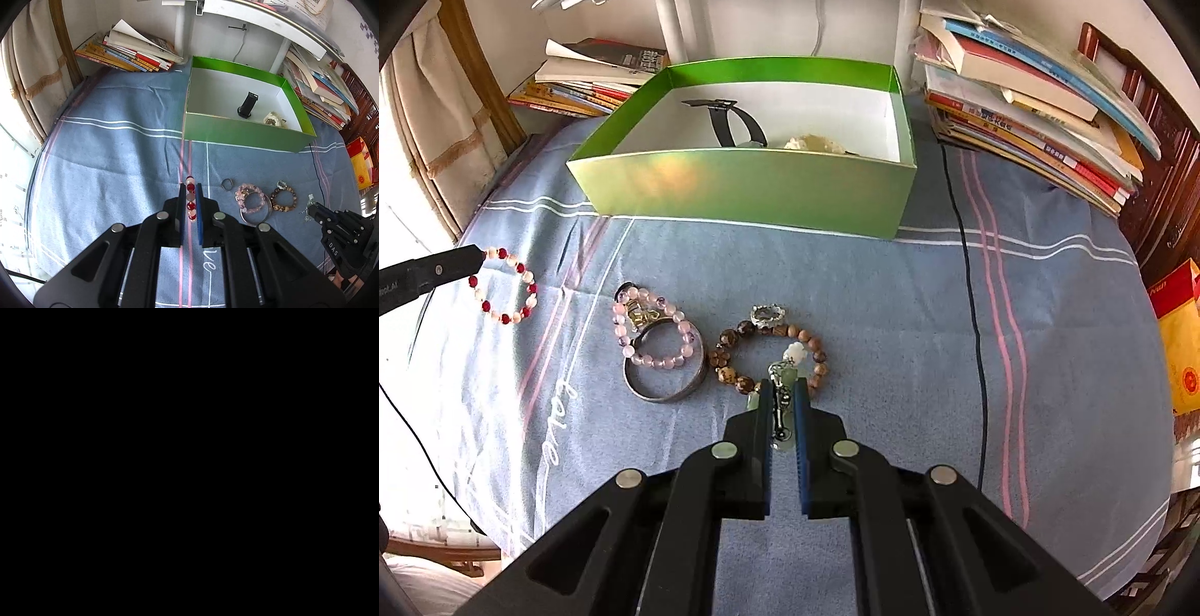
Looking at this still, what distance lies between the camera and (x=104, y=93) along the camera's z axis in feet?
1.05

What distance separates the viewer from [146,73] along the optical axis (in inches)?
13.93

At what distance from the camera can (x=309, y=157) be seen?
28.1 cm

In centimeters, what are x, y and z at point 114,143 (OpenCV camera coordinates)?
(-14.4, -1.4, 25.5)

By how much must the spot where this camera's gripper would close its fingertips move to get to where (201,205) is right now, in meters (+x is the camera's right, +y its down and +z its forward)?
(0.008, 0.002, -0.038)

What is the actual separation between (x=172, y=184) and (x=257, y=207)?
150mm

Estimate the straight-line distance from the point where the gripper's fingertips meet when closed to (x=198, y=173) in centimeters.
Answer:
11.4

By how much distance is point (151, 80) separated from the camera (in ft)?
1.13

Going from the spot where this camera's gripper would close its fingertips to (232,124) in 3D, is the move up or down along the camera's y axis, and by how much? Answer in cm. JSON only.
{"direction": "up", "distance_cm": 7.6}

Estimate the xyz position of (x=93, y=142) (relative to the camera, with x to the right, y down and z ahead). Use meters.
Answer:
(-0.198, -0.017, 0.251)

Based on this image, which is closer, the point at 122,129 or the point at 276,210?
the point at 276,210

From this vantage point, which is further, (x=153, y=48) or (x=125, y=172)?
(x=153, y=48)

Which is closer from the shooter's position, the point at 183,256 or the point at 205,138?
the point at 183,256

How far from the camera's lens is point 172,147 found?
261mm

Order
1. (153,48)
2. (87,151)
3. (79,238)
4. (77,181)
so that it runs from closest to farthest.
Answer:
(79,238) → (77,181) → (87,151) → (153,48)

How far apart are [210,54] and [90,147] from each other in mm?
499

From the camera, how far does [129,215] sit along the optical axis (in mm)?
197

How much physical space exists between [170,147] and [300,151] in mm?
314

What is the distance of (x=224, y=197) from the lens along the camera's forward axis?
0.23 metres

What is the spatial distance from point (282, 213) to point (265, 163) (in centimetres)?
10.6

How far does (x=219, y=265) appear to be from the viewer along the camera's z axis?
16.9cm

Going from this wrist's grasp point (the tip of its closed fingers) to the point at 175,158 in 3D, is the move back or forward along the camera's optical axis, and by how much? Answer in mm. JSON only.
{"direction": "forward", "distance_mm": 122}

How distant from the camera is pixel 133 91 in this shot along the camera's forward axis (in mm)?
325

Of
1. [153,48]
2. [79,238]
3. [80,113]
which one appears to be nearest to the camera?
[79,238]

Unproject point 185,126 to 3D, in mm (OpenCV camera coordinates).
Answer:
(-7, -40, 236)

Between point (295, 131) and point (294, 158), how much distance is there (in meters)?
0.09

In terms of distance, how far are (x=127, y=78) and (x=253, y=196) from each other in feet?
1.37
